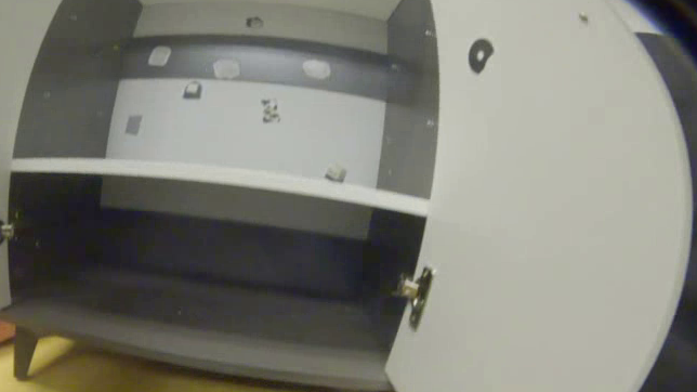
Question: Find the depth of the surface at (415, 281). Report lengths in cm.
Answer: 31.9 cm

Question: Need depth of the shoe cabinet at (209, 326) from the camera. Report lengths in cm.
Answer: 33.8 cm

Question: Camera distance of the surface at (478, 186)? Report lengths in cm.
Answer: 26.0 cm

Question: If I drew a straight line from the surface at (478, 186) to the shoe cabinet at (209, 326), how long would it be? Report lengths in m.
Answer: 0.320 m

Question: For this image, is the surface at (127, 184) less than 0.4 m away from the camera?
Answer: no

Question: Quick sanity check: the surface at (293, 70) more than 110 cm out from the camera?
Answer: no

